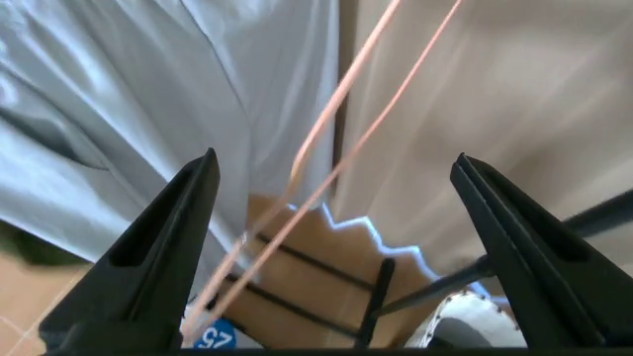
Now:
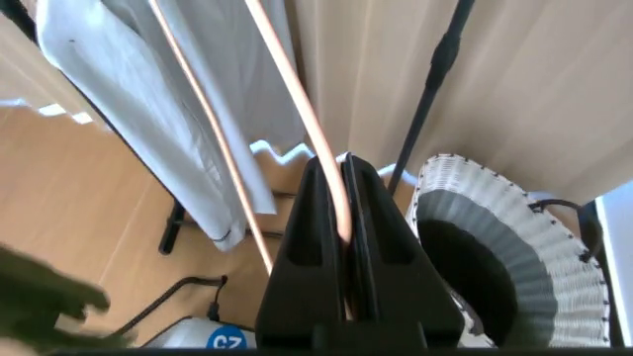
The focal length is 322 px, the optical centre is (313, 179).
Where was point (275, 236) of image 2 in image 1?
[269, 295]
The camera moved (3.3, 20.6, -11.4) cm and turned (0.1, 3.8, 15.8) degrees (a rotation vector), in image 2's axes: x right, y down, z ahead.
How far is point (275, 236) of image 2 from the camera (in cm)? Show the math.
Same point in image 1: (269, 295)
Lens distortion: small
Without the rotation = (269, 295) rotated by (-0.1, -3.8, -15.8) degrees = (281, 307)
Shift in y = 307 − 236 = 71 px
Pixels from centre = 307 − 179 = 128 px
Depth = (focal length × move down − pixels from centre × move ahead) ÷ shift = (322 × 20.6 − 128 × (-11.4)) ÷ 71 = (6633.2 − (-1459.2)) ÷ 71 = 8092.4 ÷ 71 = 114.0 cm
